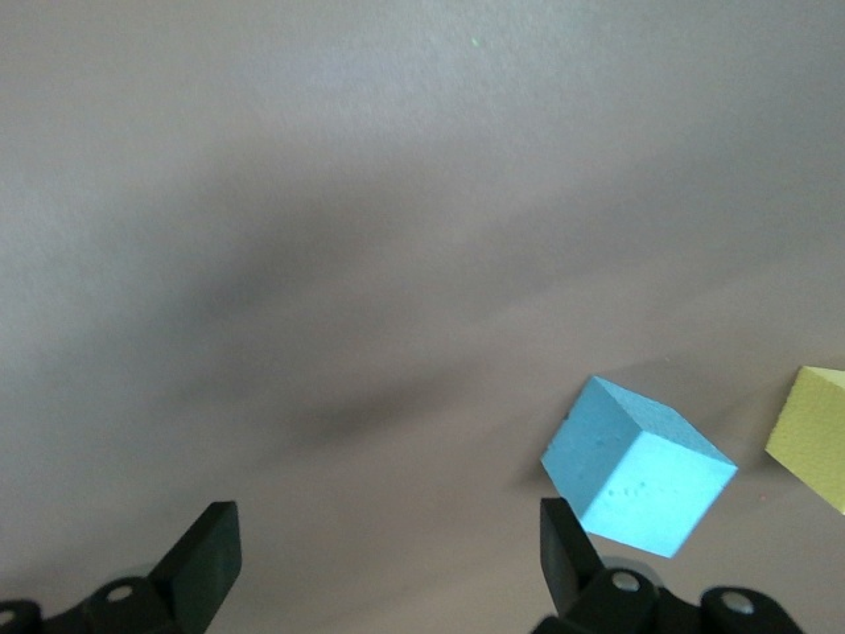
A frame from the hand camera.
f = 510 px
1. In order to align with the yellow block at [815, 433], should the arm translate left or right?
right
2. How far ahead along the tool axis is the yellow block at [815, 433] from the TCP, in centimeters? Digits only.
11.4
